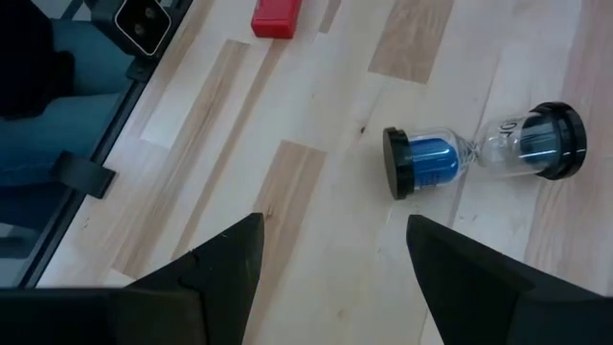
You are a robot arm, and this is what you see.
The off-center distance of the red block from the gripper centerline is 0.037 m left.
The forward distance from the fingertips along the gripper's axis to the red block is 0.189 m.
